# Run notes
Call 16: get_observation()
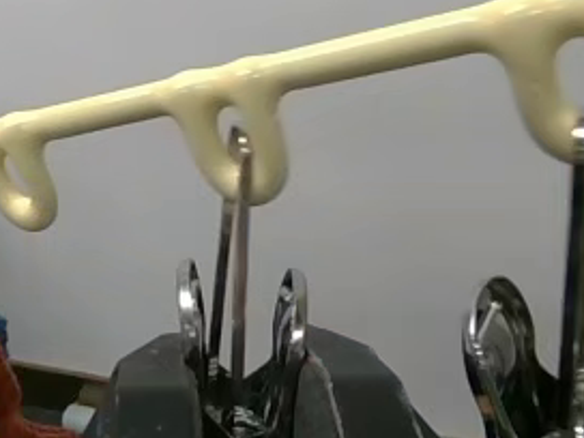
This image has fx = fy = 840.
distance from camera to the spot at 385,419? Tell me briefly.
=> 7.9 cm.
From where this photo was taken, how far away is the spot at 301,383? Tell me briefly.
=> The depth is 9.0 cm.
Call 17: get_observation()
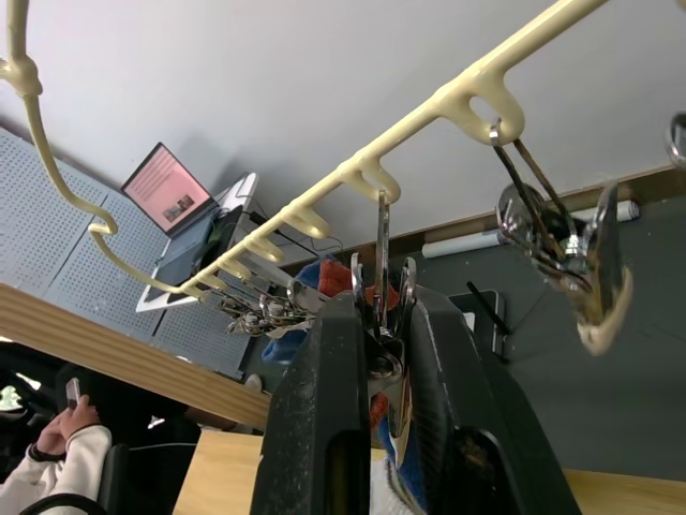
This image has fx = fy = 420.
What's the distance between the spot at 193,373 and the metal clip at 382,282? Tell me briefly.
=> My estimate is 48.3 cm.
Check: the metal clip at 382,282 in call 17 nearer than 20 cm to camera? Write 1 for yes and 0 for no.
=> 1
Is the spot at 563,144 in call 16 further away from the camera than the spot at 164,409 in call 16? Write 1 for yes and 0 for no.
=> 1
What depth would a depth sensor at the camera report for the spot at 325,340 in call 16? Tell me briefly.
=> It's roughly 9.3 cm from the lens.
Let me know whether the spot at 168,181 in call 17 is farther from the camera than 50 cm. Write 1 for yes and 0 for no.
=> 1
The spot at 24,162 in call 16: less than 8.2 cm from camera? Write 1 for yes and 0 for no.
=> 0
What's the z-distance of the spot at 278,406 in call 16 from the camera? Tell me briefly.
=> Roughly 9.6 cm from the viewpoint.
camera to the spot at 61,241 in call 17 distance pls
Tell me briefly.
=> Around 143.4 cm.
